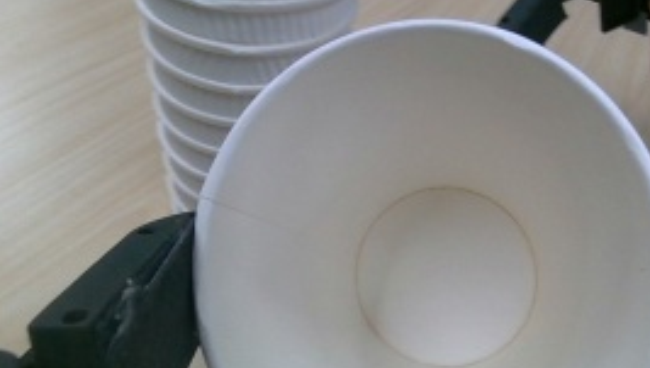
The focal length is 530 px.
the cup seen at (439, 269) minus the spot at (631, 271) depth: 4.0 centimetres
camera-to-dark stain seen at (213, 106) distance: Not visible
the spot at (49, 271) vs the spot at (475, 259) nearer: The spot at (475, 259)
